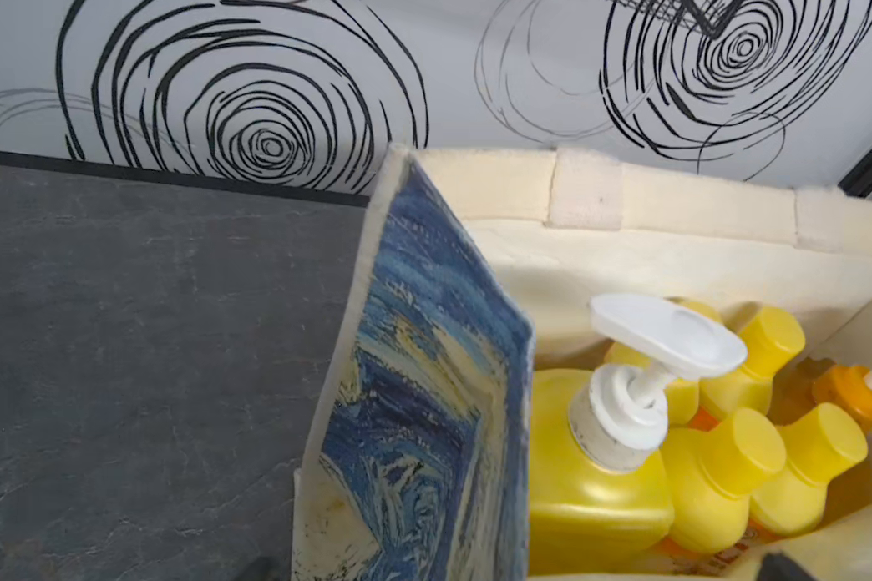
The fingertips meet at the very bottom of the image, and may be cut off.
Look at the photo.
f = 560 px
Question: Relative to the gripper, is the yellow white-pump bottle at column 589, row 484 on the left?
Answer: No

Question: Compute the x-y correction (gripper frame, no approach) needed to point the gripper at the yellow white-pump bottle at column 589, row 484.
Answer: Move the gripper 2.8cm to the right and 8.4cm down.

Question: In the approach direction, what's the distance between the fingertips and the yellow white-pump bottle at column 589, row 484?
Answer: Looks like 9.4cm.

